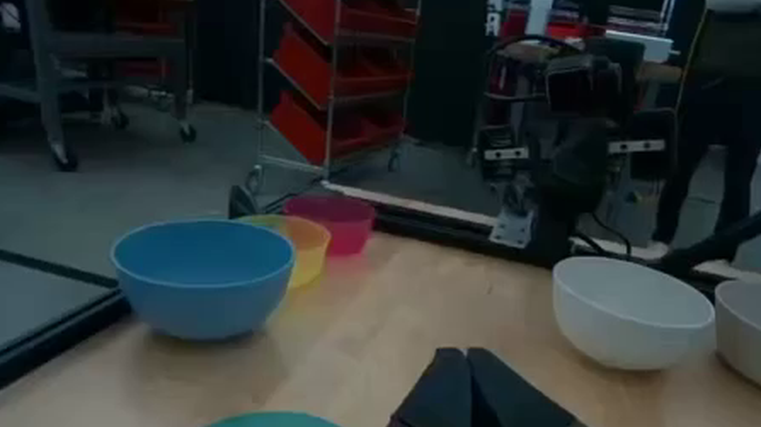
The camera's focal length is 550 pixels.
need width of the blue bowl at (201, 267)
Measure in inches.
5.0 inches

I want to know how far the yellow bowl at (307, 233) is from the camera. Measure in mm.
666 millimeters

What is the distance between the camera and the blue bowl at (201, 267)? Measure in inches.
20.9 inches

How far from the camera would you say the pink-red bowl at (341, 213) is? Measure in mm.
773 millimeters

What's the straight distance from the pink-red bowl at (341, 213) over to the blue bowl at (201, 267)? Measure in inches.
10.8 inches

